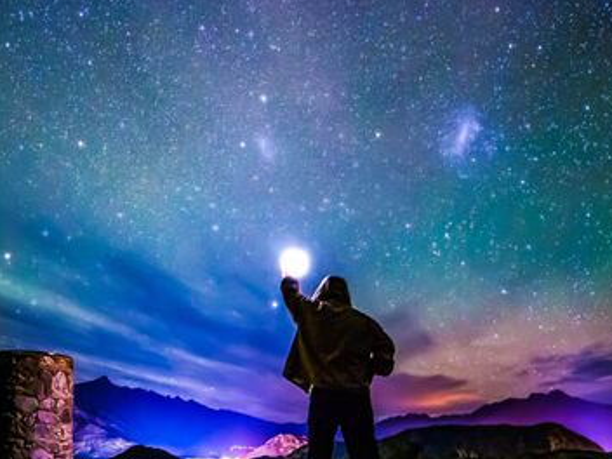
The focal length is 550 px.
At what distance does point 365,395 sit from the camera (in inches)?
220

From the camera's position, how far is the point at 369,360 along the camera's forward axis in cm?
567

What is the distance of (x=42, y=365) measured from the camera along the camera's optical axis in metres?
8.57

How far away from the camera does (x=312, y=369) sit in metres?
5.53

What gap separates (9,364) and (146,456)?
38.4 ft

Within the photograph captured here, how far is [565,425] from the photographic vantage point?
19.0 metres

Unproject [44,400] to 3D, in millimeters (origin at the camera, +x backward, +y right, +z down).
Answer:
(-8480, -4245, 2812)

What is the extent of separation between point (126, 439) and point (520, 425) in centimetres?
6191

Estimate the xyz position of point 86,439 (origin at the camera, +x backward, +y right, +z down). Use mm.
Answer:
(-65743, -27527, 26440)

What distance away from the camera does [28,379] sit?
27.5ft

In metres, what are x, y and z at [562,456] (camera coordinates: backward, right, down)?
(-10.55, 4.67, 4.24)

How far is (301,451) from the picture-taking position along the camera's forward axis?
51.0ft

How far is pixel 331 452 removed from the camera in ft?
17.1

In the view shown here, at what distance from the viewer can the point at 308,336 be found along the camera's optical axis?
5.64 m
